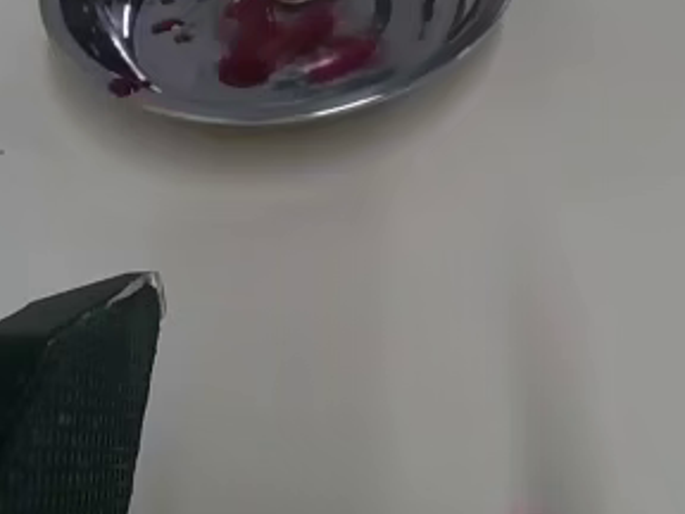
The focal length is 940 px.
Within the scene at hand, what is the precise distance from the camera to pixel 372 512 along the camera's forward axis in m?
0.192

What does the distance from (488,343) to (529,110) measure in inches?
3.04

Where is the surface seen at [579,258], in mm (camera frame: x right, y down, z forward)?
(58, 0, 225)

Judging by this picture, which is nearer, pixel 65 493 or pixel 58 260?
pixel 65 493

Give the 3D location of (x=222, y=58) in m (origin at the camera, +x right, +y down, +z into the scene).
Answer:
(-0.035, -0.059, 0.280)

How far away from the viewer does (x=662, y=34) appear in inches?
10.65

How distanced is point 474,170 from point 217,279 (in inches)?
2.84

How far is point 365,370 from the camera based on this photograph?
212mm

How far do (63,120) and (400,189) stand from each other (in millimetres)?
100

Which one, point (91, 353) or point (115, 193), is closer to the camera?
point (91, 353)

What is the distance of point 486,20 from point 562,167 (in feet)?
0.147

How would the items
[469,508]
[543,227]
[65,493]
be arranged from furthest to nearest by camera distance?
1. [543,227]
2. [469,508]
3. [65,493]

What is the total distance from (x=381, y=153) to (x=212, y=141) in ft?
0.154

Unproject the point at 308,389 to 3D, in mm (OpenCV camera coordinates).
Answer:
(-7, 29, 210)

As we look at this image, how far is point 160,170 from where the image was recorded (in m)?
0.256

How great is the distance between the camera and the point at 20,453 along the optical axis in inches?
2.74

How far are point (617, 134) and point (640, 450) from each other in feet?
0.304

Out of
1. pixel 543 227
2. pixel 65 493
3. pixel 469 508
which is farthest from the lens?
pixel 543 227

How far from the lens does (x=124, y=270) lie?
236mm

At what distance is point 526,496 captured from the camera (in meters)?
0.190

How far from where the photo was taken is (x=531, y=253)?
227 mm

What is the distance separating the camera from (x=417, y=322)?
0.219 meters

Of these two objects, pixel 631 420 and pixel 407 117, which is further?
pixel 407 117
